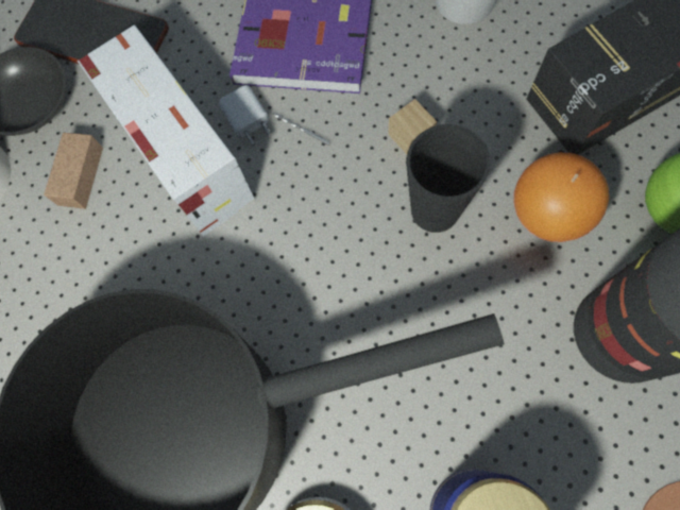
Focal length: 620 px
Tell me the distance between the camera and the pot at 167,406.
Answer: 542 mm
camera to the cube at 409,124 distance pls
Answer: 581 mm
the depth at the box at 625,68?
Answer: 529 mm
